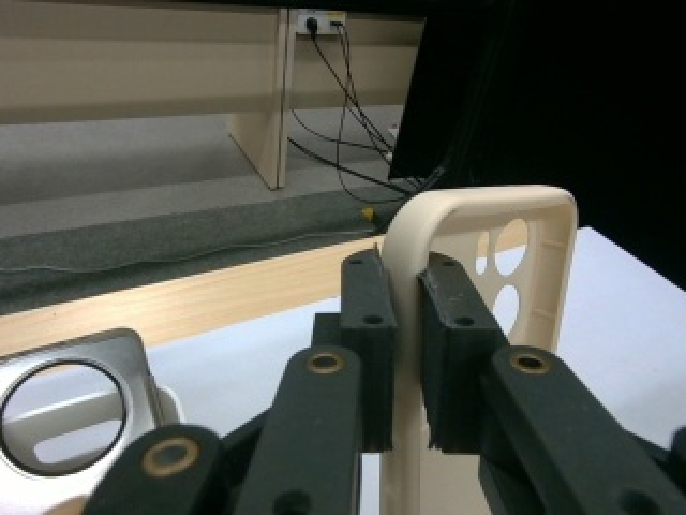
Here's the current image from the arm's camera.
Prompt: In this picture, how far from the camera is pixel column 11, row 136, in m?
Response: Roughly 1.963 m.

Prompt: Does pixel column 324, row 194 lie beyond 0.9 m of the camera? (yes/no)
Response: Yes

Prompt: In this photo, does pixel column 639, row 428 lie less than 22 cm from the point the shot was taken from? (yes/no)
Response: No

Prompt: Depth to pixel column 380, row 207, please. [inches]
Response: It's roughly 73.2 in from the lens.

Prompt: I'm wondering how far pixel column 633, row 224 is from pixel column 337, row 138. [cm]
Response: Best guess: 150.7 cm.

